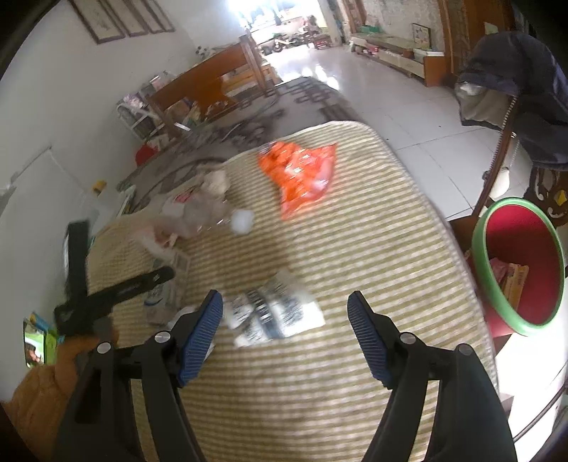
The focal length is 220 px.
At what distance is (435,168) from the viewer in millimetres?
1062

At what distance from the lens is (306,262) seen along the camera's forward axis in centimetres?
24.2

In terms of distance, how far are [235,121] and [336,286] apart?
505mm

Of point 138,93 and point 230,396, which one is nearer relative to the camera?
point 230,396

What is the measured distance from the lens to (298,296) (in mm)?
187

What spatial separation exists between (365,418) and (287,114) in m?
0.536

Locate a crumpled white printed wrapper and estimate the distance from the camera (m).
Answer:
(273,313), 0.183 m

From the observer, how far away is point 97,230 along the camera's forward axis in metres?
0.482

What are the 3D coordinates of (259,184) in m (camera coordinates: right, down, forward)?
(-0.041, -0.087, 0.335)

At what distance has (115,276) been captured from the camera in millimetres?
380

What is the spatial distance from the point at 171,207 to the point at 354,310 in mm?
273

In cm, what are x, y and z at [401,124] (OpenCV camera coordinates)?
(89.3, -88.4, 134.0)

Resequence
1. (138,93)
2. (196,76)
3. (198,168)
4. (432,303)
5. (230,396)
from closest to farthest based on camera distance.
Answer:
(432,303), (230,396), (198,168), (196,76), (138,93)

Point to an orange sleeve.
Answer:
(35,391)

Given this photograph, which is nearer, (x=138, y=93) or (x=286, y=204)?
(x=286, y=204)

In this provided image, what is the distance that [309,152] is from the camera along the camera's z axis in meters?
0.269

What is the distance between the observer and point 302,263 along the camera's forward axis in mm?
242

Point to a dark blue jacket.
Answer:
(514, 100)

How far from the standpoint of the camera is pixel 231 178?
1.219ft

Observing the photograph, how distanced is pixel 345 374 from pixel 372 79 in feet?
9.051

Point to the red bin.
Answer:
[518, 263]
